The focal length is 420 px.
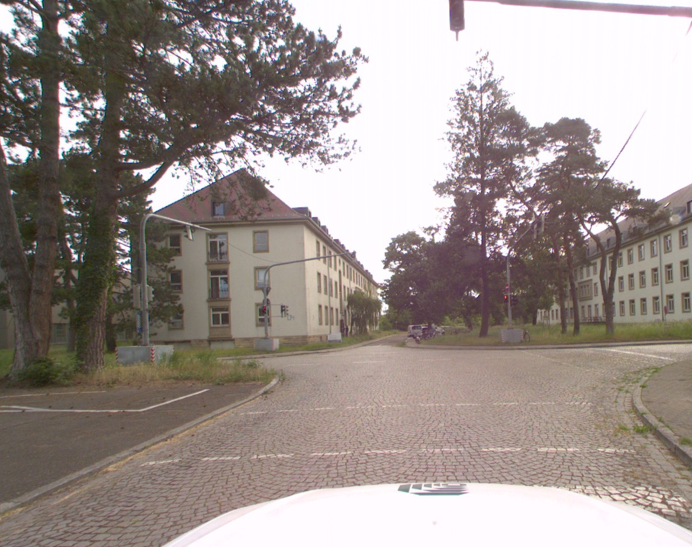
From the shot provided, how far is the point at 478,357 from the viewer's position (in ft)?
61.1

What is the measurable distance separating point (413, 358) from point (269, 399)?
440 inches

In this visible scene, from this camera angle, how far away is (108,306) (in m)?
15.6

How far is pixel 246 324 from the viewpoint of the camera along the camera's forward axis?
139ft

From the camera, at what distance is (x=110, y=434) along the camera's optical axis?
7390mm

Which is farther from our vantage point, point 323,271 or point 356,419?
point 323,271

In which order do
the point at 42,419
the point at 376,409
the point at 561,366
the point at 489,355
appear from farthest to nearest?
1. the point at 489,355
2. the point at 561,366
3. the point at 42,419
4. the point at 376,409

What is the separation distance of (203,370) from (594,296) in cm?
6729

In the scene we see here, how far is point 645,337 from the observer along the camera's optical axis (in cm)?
2393

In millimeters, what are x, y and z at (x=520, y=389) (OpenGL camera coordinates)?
(4113, -2669, -9118)

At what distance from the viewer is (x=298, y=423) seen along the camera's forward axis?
7.13m

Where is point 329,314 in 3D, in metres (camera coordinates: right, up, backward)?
(-1.66, -4.92, -50.53)

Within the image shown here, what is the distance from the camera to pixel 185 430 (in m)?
7.38

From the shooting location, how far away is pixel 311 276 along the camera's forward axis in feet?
144

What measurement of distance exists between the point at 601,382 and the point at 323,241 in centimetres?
4164

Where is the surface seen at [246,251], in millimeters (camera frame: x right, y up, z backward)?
(-9039, 1850, -43159)

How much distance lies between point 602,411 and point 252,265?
1527 inches

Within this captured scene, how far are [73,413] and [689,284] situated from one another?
51691mm

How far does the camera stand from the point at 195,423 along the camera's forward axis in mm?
7907

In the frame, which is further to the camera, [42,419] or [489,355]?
[489,355]

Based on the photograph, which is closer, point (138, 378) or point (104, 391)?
point (104, 391)

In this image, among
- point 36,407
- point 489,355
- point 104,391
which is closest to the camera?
point 36,407

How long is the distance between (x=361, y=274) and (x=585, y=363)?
6486 centimetres
